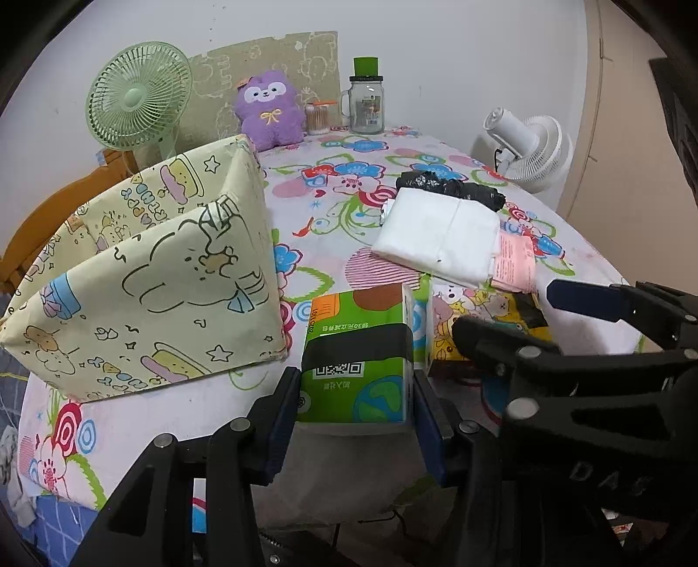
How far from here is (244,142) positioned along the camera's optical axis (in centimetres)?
15.3

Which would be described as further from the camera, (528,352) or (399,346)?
(399,346)

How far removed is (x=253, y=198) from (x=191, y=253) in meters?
0.056

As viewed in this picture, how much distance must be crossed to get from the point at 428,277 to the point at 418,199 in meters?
0.064

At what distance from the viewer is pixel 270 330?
12.6 cm

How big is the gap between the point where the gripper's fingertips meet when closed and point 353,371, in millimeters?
24

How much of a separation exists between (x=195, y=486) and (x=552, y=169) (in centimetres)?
86.7

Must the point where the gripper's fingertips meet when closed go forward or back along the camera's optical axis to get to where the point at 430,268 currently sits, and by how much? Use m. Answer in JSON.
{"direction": "forward", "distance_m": 0.055}

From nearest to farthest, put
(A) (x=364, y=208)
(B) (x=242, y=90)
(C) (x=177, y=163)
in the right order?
(C) (x=177, y=163) → (A) (x=364, y=208) → (B) (x=242, y=90)

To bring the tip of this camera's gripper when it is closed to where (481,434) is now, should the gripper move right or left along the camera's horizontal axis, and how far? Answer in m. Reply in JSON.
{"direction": "right", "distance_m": 0.039}

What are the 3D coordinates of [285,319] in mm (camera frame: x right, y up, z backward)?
(-42, -10, -170)

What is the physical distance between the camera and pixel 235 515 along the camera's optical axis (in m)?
0.040

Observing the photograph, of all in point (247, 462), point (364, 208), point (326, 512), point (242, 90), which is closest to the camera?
point (247, 462)

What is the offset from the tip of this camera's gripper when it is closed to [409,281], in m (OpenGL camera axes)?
(0.042, 0.051, -0.058)

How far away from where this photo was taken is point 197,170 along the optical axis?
0.175 meters

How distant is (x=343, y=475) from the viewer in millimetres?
106

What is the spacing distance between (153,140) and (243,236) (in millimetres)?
493

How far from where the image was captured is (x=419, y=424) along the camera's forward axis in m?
0.089

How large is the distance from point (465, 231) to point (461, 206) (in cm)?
2.3

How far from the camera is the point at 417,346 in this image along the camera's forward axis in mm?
151

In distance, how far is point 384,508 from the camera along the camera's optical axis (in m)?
0.097

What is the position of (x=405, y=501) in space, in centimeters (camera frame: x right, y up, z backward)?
(2.5, -9.2, -9.8)

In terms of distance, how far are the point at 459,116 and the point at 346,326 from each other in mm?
849

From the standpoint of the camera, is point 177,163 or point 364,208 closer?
point 177,163

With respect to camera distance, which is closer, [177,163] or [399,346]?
[399,346]

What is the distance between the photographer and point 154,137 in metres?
0.321

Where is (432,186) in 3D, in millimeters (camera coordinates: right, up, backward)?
(79, 116, -236)
